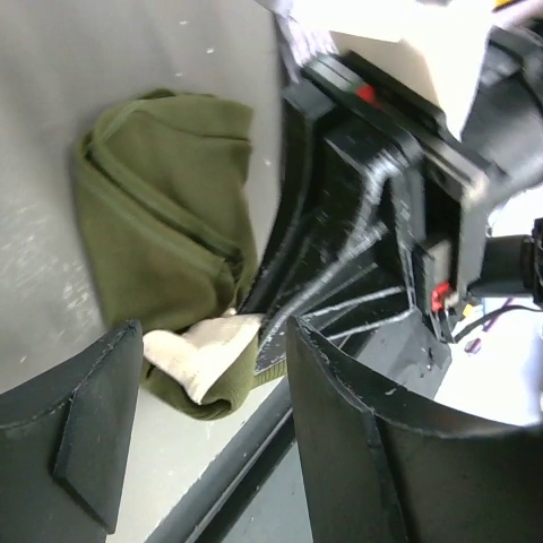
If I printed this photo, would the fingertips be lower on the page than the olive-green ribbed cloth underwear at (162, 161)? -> Yes.
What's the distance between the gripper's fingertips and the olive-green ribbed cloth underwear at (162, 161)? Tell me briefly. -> Something like 9.2 cm.
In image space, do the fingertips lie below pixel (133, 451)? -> No.
